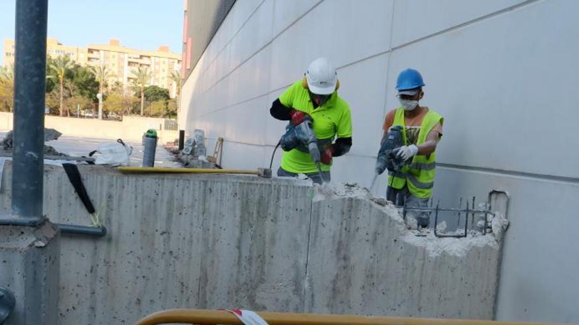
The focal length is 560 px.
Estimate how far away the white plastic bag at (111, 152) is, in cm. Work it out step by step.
Edge pixels: (90, 152), (132, 152)
True size ≈ 28.2 cm
Apparent size = 132 − 90 = 42 px
Distance = focal length × true size ÷ apparent size = 560 × 28.2 ÷ 42 = 376.0 cm
